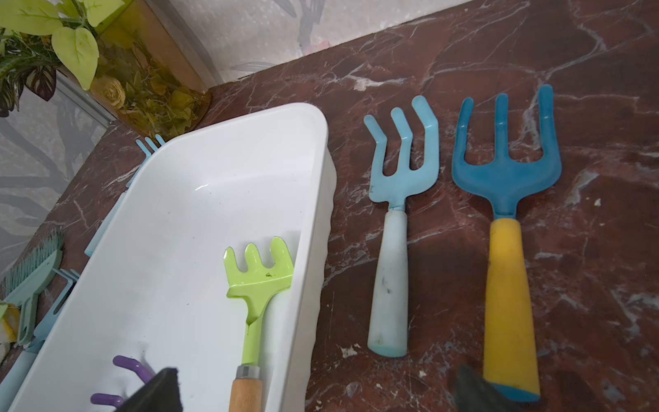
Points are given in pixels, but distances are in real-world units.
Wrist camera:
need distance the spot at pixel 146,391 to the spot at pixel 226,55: about 22.4 inches
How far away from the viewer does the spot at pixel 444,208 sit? about 9.4 inches
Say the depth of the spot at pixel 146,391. about 2.9 inches
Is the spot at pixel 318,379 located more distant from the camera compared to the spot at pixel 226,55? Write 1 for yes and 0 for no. 0
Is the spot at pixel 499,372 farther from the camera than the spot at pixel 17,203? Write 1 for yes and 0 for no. 0
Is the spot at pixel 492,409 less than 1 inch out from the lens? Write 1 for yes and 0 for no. 0
